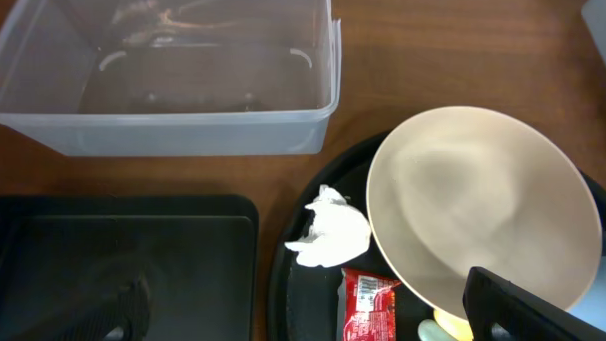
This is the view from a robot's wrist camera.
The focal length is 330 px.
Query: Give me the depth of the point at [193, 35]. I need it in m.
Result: roughly 0.424 meters
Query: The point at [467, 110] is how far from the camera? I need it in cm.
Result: roughly 32.0 centimeters
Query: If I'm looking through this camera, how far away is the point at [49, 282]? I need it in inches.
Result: roughly 12.3 inches
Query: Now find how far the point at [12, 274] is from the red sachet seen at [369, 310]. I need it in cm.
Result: roughly 34.0 centimeters
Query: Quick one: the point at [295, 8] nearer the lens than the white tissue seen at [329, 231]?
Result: no
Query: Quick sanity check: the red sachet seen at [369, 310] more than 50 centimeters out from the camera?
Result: no
